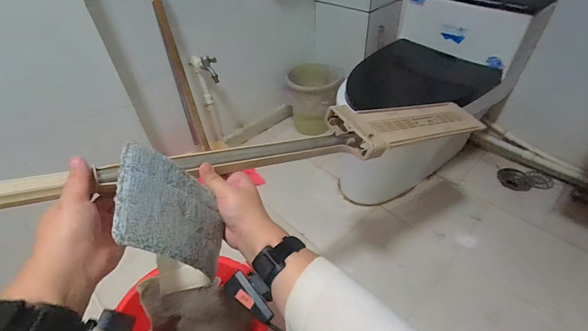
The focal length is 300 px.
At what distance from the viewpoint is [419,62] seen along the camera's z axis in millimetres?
1106

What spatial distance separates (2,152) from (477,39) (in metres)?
1.395

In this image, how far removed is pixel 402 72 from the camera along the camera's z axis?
1.193 meters

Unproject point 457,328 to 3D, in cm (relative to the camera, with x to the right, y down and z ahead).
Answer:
(45.6, 45.6, 84.7)

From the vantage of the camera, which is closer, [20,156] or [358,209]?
[20,156]

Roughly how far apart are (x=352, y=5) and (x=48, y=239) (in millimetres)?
1268

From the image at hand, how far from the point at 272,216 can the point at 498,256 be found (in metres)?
0.788

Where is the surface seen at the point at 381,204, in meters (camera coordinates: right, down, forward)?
(0.330, 0.146, 1.150)

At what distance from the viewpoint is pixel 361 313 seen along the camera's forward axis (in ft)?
0.981

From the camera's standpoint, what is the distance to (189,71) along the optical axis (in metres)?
1.057

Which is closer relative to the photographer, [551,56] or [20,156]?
[20,156]

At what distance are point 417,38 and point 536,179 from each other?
74.2 cm

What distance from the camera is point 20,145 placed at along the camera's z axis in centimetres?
78.9

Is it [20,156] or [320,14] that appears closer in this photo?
[20,156]

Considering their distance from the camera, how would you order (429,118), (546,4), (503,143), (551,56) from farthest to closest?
(503,143) > (551,56) > (546,4) > (429,118)

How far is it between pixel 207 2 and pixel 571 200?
1.605 meters

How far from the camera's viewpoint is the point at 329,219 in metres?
1.076

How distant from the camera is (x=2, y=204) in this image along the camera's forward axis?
0.304 metres

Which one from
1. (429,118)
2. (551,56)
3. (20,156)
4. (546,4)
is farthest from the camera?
(551,56)

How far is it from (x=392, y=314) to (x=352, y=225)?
0.757 meters

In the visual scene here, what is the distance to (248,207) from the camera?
15.07 inches

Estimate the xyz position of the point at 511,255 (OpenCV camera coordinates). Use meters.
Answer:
(0.726, 0.301, 1.014)

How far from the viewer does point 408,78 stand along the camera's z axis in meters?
1.190
